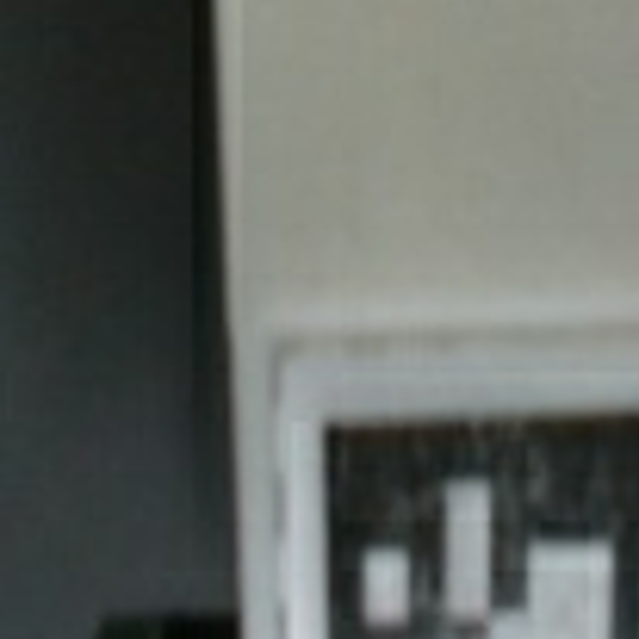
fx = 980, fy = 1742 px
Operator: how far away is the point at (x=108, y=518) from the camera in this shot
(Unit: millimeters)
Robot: 131 mm
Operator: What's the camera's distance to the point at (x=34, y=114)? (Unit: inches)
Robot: 4.8 in
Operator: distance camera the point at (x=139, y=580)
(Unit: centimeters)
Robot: 13.2 cm
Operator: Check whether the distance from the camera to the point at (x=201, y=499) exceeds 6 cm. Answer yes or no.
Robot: Yes
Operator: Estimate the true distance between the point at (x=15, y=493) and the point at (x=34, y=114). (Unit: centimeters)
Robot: 2.8 cm
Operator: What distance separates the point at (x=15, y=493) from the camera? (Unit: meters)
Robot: 0.131 m
